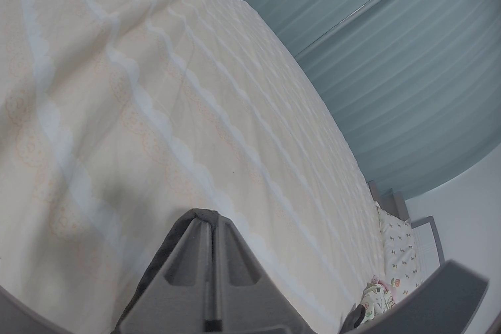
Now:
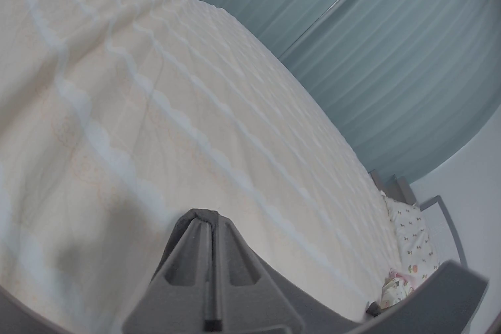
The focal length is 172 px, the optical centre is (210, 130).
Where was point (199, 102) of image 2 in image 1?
[222, 85]
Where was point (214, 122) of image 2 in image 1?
[234, 103]
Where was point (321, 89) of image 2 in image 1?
[332, 92]
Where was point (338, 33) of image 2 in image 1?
[356, 40]
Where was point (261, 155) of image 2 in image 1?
[270, 139]
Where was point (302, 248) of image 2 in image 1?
[297, 225]
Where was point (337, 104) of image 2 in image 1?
[346, 109]
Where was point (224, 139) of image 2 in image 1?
[241, 119]
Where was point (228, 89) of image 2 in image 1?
[247, 78]
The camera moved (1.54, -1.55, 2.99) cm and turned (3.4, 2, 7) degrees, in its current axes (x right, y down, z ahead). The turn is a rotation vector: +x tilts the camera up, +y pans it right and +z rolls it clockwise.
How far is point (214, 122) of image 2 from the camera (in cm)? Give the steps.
Match in image 1: (234, 103)
Lens distortion: small
Without the rotation = (234, 103) rotated by (-3.4, -2, -7) degrees = (225, 111)
Disparity in x = 225 − 214 = 11 px
Pixels from centre = 225 − 210 = 15 px
Depth = (focal length × move right − pixels from centre × move ahead) ÷ disparity = (172 × 1.54 − 15 × 2.99) ÷ 11 = (264.88 − 44.85) ÷ 11 = 220.03 ÷ 11 = 20.0 cm
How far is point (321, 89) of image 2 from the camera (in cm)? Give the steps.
Match in image 1: (332, 92)
Lens distortion: too large to triangulate
Depth by eye ≈ 109.3 cm
